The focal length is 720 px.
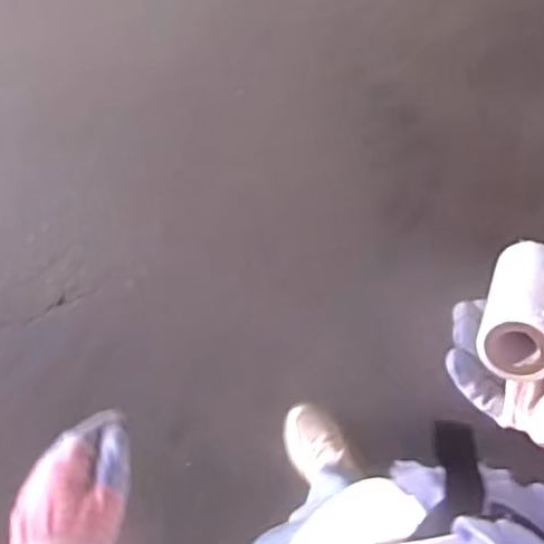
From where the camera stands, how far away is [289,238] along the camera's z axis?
5.013ft

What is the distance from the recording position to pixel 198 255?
1.519 m

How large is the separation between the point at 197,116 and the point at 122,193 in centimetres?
23.1

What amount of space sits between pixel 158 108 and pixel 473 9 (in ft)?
2.335

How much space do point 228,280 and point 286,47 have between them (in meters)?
0.526

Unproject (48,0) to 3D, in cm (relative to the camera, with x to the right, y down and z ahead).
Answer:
(-50.2, -60.8, 158.0)

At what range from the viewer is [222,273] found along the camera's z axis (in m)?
1.525

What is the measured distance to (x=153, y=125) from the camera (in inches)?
59.66

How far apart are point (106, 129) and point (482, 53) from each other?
816 mm

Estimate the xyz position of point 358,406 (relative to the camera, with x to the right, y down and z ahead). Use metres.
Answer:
(0.173, 0.269, 1.479)

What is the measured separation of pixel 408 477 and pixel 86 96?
4.031ft

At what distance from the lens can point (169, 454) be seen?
1.461 metres

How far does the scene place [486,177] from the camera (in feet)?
4.880

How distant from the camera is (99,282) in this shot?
57.76 inches

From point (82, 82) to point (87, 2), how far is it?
0.659 feet

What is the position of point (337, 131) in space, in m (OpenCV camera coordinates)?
(0.138, -0.295, 1.499)

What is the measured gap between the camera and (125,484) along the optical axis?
0.497 metres

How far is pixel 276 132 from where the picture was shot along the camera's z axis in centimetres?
151.7
